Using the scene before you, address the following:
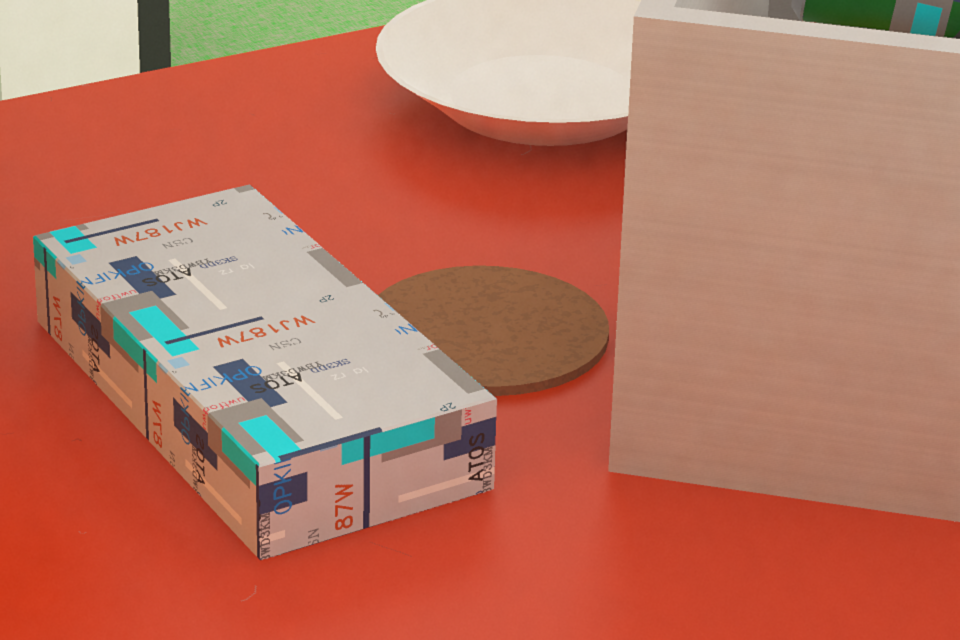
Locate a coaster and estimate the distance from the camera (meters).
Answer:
[505, 324], 1.072 meters

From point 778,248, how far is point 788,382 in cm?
5.0

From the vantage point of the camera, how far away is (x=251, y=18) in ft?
11.182

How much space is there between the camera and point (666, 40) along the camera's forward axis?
91.1 centimetres

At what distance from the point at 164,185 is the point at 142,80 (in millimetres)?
104

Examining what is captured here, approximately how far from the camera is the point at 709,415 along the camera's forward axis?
3.191 feet

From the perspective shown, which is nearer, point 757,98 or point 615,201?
point 757,98

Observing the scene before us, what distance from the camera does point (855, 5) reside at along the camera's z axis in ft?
3.289

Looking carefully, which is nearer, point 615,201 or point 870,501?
point 870,501

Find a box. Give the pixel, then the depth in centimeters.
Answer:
[264,369], 97.3 centimeters

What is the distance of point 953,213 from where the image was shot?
0.917 m

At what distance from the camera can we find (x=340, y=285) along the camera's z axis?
3.367 feet

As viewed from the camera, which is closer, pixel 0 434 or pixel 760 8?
pixel 0 434

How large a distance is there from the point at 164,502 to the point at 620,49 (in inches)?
15.74

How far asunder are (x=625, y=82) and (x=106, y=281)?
0.323m

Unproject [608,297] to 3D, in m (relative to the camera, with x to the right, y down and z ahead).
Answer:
(0.049, -0.009, 1.101)

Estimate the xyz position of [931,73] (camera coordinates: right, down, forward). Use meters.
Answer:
(0.141, -0.077, 0.896)

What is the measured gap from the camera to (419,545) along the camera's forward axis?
94.9cm

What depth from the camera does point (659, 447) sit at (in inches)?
38.70
